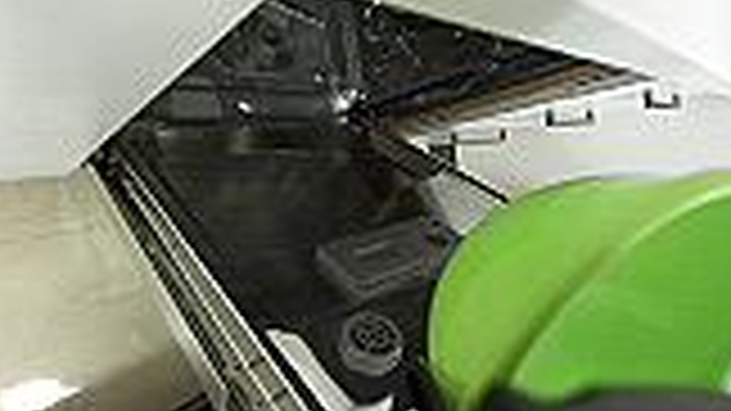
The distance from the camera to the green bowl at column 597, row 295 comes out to 0.176 m.
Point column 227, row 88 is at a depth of 0.855 m.
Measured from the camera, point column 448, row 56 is 0.843 m away.
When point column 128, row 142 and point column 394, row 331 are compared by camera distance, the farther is point column 128, row 142.
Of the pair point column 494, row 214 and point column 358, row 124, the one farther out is point column 358, row 124.
